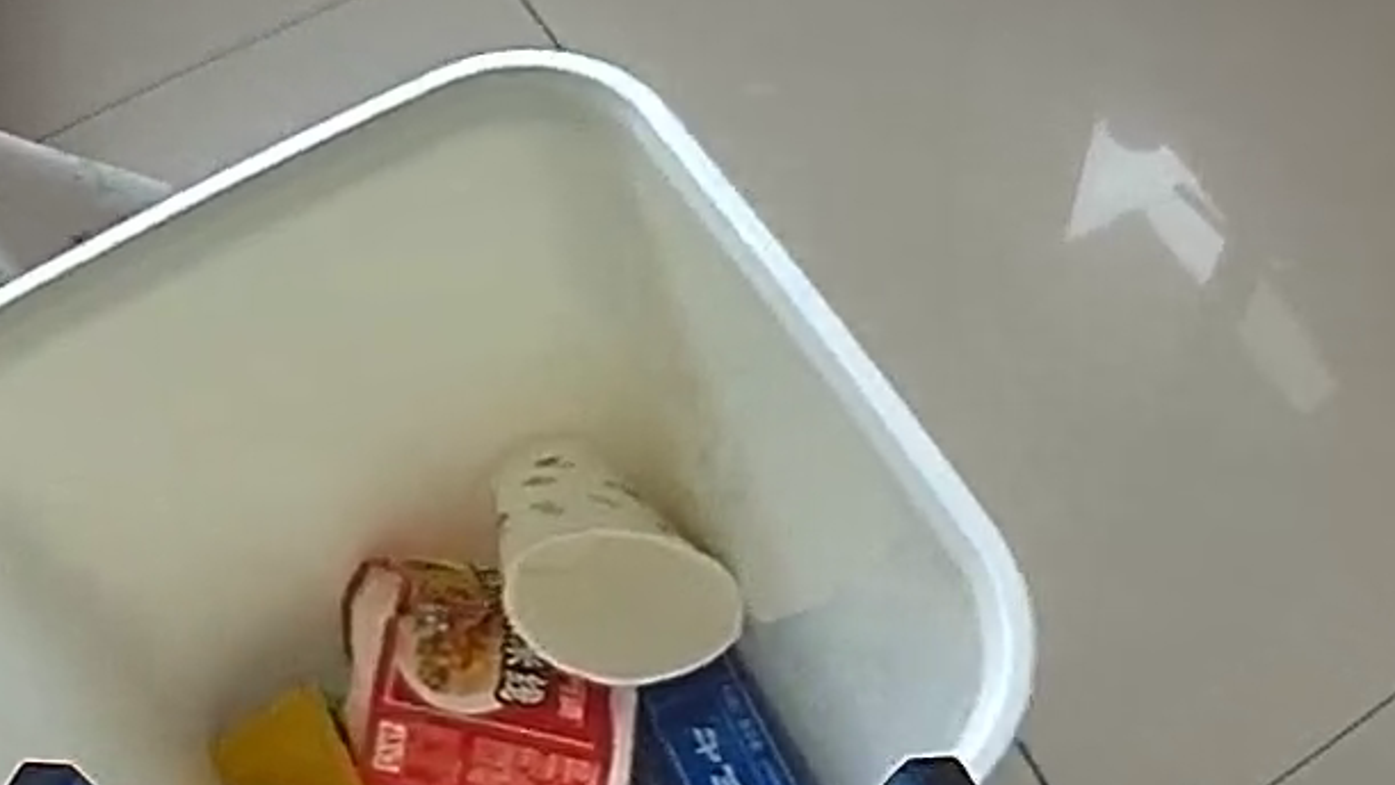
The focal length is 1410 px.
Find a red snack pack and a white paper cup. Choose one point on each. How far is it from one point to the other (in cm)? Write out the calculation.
Red snack pack: pixel (464, 731), depth ~ 44.4 cm
White paper cup: pixel (617, 596), depth ~ 44.0 cm
Offset across the image ~ 6.5 cm
Depth offset = 44.4 - 44.0 = 0.4 cm
Straight-line distance = sqrt(offset across the image**2 + depth offset**2) = sqrt(6.5**2 + 0.4**2) = 6.5 cm
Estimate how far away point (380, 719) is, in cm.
44.5
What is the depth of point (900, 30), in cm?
69.9
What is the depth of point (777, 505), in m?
0.38
